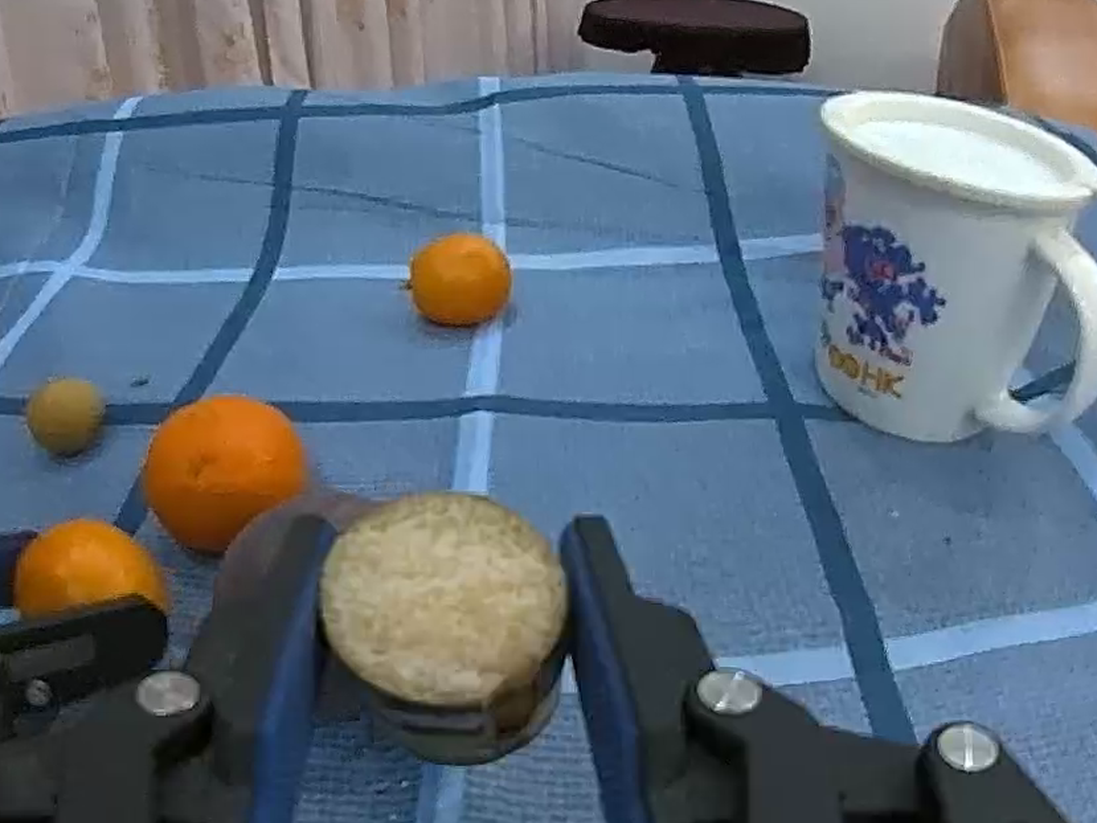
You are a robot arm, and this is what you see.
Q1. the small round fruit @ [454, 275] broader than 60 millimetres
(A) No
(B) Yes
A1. (A)

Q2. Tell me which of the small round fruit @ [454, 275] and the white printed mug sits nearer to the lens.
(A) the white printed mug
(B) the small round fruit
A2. (A)

